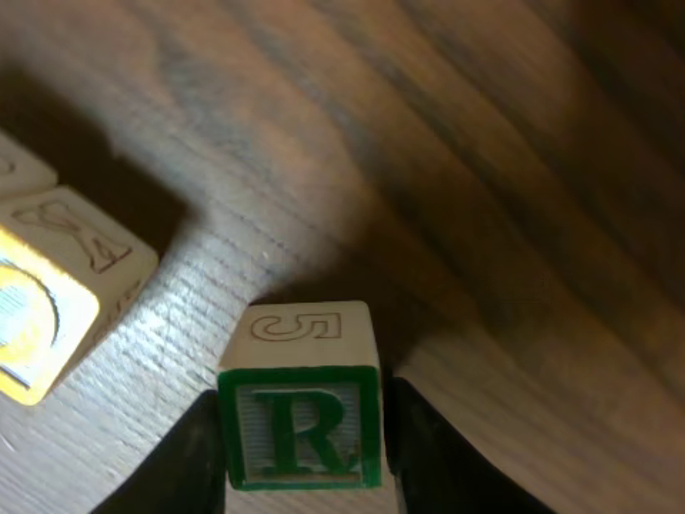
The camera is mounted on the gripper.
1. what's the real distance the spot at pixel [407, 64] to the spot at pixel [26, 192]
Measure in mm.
84 mm
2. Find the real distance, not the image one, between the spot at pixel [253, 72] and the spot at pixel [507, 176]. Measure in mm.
59 mm
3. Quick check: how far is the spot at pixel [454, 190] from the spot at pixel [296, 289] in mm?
42 mm
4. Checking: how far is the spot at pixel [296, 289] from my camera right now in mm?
111 mm
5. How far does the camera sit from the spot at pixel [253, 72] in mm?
97 mm
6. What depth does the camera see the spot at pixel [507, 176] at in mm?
105 mm
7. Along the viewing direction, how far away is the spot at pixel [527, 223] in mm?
107 mm
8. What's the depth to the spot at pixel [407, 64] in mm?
98 mm
